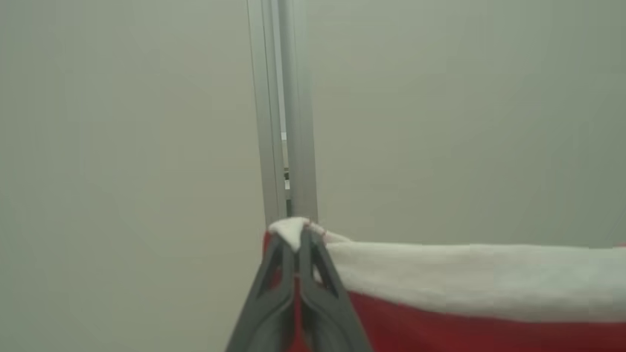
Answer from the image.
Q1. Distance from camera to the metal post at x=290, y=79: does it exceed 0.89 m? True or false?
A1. False

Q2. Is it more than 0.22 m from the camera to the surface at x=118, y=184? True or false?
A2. True

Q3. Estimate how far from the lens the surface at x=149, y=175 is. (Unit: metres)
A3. 0.429

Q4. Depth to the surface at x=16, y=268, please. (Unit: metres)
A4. 0.382

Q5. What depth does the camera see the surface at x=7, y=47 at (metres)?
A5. 0.406

